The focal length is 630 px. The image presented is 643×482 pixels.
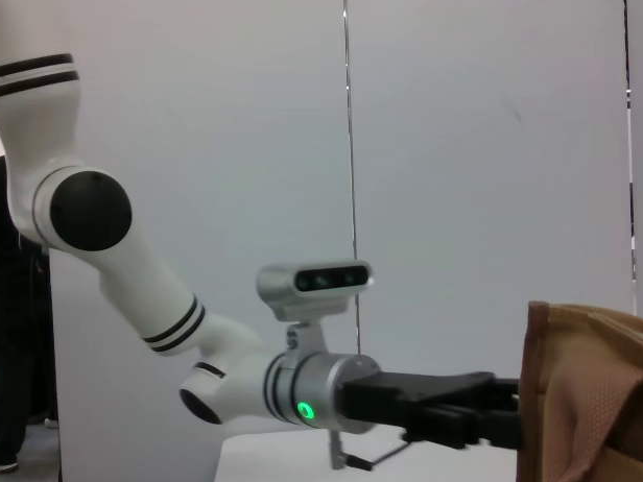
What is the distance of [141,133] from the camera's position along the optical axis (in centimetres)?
83.7

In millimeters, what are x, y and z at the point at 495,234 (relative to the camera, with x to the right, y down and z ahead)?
(246, -10, 893)

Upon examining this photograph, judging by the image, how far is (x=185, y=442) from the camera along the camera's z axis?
0.84 m

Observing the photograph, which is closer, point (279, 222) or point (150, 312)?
point (150, 312)

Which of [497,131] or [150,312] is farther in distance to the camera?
[497,131]

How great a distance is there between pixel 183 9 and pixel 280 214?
295 mm

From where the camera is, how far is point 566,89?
89.5 cm

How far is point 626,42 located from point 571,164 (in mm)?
188

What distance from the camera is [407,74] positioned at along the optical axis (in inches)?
34.30

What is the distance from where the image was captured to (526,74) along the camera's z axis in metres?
0.89

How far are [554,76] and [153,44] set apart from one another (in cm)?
55.0

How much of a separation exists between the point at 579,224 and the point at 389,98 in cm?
32.6

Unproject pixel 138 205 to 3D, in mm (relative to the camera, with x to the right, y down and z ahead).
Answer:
(-242, -48, 840)

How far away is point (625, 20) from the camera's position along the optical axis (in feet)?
2.94

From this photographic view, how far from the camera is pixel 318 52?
0.86 m

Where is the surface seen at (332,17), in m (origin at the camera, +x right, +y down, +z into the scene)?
(0.015, -0.302, 0.858)

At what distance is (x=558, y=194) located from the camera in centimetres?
90.0

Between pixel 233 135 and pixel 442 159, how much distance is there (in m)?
0.29

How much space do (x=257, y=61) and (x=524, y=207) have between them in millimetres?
422

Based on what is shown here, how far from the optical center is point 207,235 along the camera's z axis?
0.85 meters
